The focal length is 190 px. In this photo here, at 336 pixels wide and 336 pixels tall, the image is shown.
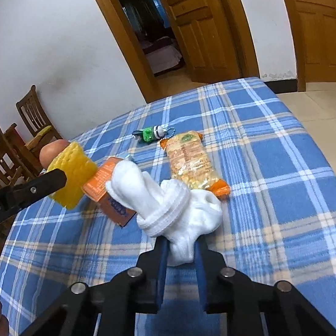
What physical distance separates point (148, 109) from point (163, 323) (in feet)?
1.20

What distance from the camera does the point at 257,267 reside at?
0.343ft

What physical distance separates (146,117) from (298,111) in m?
1.27

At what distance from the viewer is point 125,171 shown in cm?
11.6

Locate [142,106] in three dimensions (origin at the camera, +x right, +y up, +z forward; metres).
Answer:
(-0.058, 0.137, 0.403)

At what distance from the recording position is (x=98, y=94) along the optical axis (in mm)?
1533

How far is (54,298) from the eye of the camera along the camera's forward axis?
0.14m

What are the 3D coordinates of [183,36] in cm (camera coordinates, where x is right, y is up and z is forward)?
(14.6, 147.6, 171.2)

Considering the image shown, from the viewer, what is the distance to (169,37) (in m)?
3.03

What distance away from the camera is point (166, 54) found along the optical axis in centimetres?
284.1

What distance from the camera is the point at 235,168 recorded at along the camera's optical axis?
6.99 inches

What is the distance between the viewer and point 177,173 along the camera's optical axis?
0.18 metres

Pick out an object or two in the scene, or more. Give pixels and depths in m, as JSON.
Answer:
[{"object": "rolled white sock", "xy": [172, 209], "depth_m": 0.111}]

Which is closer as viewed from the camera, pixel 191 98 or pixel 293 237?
pixel 293 237

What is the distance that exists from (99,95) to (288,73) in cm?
165.0

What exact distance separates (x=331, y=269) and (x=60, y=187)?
227 mm

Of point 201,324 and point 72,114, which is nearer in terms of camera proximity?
point 201,324

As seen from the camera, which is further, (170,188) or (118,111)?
(118,111)
